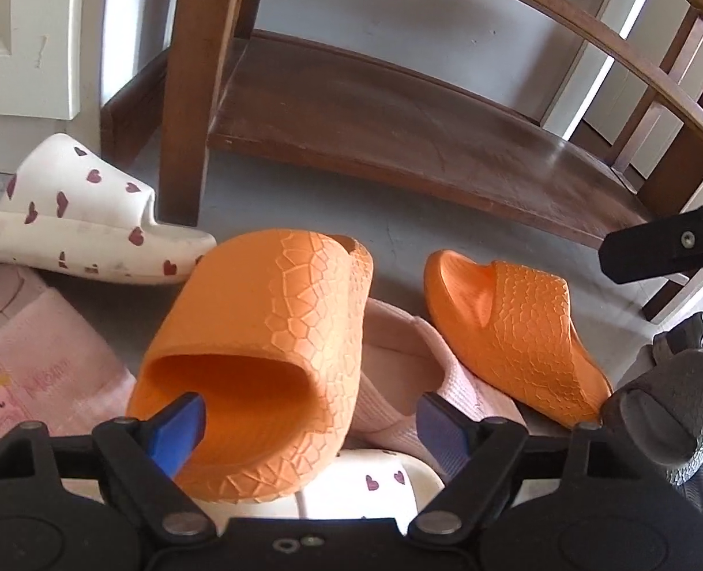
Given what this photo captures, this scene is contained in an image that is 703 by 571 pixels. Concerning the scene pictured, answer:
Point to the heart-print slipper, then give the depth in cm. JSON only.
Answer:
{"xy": [368, 487], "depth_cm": 18.0}

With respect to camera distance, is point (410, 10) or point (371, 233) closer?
point (371, 233)

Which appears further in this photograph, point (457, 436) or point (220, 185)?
point (220, 185)

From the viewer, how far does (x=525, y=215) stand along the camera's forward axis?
37.5cm

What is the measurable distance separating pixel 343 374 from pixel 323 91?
1.084ft

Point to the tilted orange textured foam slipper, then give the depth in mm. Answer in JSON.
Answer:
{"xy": [264, 343], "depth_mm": 153}

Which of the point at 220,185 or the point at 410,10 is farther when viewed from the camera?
the point at 410,10

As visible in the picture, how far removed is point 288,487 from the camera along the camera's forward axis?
0.461ft

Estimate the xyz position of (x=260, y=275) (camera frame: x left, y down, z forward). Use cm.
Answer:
(3.8, -0.4, 17.6)

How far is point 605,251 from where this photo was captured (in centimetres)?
13.4

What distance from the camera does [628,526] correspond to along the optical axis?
2.01 inches

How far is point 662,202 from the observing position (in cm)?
54.1

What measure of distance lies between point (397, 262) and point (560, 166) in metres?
0.29

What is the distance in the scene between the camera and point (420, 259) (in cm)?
42.8

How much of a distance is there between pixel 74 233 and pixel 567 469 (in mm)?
247

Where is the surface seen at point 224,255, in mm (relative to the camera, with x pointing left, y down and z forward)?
(59, -14, 195)

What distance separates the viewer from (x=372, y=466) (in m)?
0.20

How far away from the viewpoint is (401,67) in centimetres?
61.5

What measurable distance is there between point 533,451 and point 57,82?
1.217ft
